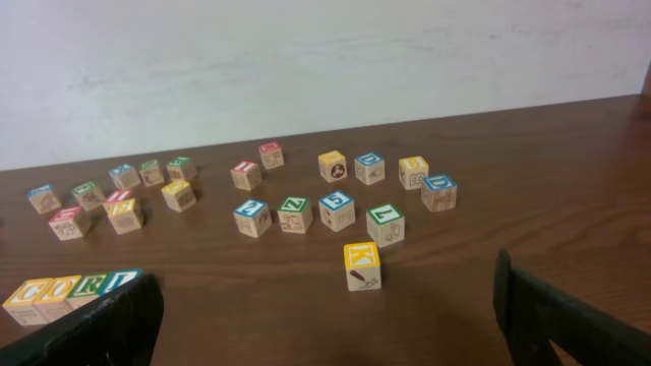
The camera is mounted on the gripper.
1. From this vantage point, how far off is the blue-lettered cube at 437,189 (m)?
0.367 meters, roughly.
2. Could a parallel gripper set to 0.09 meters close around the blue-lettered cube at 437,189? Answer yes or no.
yes
